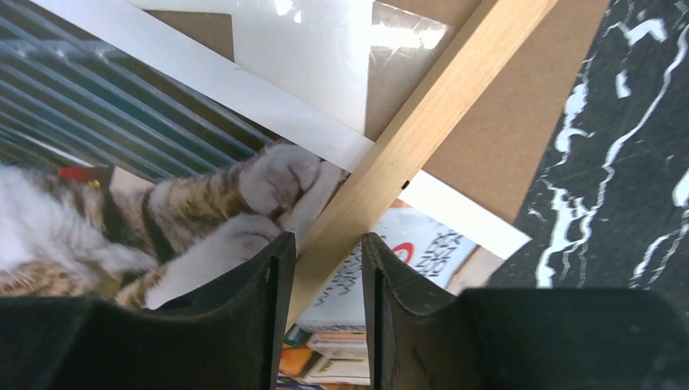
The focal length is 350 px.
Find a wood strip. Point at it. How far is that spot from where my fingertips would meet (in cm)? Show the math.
Where the fingertips would meet: at (326, 240), depth ≈ 14.9 cm
Wood strip: at (496, 30), depth ≈ 12.4 cm
Ahead = object depth − fingertip depth = 12.4 − 14.9 = -2.5 cm
Right of the fingertips ≈ 6.1 cm
Down from the fingertips ≈ -7.7 cm
Distance = √(ahead² + right² + down²) = √((-2.5)² + 6.1² + (-7.7)²) = 10.1 cm
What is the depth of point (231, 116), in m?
0.135
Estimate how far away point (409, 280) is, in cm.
9.0
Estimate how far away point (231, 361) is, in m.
0.065
